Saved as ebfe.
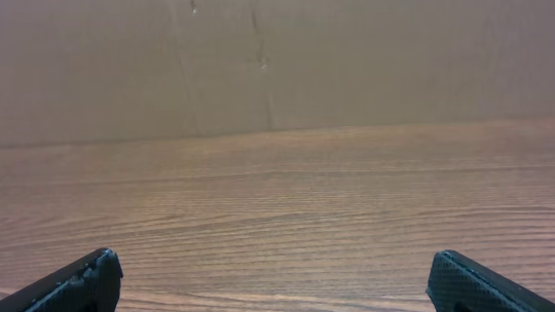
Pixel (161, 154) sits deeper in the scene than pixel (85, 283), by 0.541 m.
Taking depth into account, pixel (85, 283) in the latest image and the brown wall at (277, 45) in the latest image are 0.537 m apart.
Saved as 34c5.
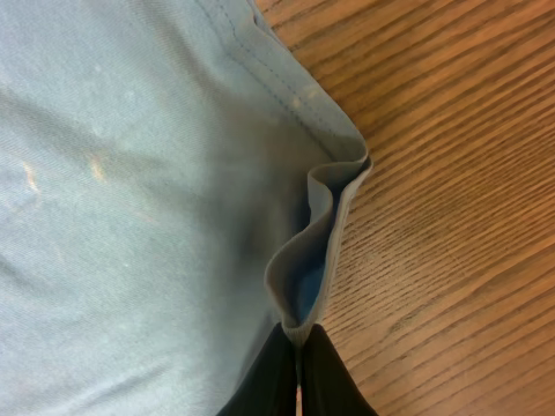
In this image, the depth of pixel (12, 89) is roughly 0.141 m.
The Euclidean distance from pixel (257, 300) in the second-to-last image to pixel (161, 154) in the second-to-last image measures 0.392 m.
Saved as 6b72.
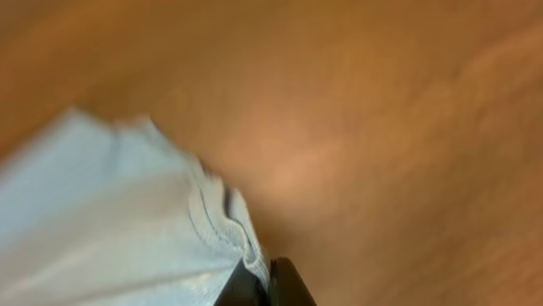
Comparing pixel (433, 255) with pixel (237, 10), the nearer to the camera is pixel (433, 255).
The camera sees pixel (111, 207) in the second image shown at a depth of 0.159 m.
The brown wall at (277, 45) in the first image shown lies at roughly 0.567 m from the camera.
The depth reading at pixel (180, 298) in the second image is 0.175 m.
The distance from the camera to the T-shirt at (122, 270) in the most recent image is 0.460 m.
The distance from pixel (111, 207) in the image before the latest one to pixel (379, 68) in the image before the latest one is 0.122 m.
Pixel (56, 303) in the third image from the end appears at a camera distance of 0.069 m.
